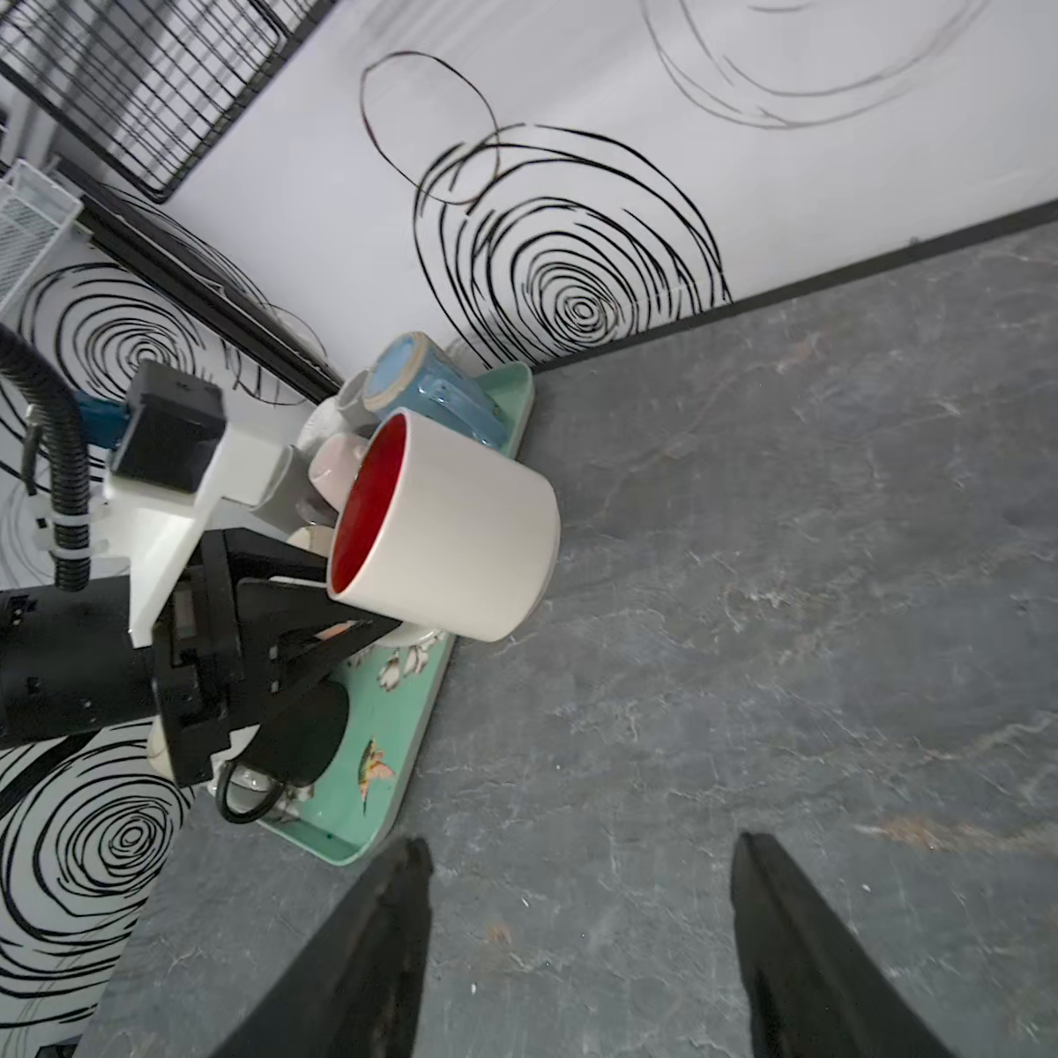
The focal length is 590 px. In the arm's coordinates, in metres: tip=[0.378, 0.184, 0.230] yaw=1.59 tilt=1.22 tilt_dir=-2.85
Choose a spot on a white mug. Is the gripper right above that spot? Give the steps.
White mug: pixel (449, 531)
Going straight down, the gripper lands at: (903, 952)
Error right in the image ≈ -0.090 m
Error up in the image ≈ 0.126 m
Image right, in the arm's axes = (cos(yaw), sin(yaw)) = (cos(1.59), sin(1.59)) = (-0.019, 1.000)
Image up, in the arm's axes = (-sin(yaw), cos(yaw)) = (-1.000, -0.019)
Move = error right × image right + error up × image up = -0.090 × (-0.019, 1.000) + 0.126 × (-1.000, -0.019) = (-0.124, -0.092) m
New position = tip + move = (0.378, 0.184) + (-0.124, -0.092) = (0.254, 0.092) m
Distance to move = √((-0.124)² + (-0.092)²) = 0.154 m
Lined up (within 0.02 m)? 0.154 ≥ 0.02, so no
